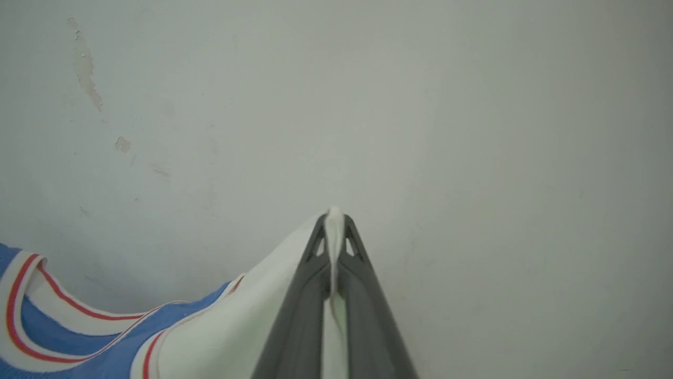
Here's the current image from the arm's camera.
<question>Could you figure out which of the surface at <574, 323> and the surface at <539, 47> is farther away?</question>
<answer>the surface at <574, 323></answer>
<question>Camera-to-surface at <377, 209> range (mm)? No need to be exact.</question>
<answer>295 mm</answer>
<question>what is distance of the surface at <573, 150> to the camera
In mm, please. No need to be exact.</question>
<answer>284 mm</answer>
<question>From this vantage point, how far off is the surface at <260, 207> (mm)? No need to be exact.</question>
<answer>291 mm</answer>
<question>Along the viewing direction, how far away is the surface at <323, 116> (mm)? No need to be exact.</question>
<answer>268 mm</answer>
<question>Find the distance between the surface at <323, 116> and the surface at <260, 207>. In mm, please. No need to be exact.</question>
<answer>121 mm</answer>
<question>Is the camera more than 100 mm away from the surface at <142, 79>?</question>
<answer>yes</answer>
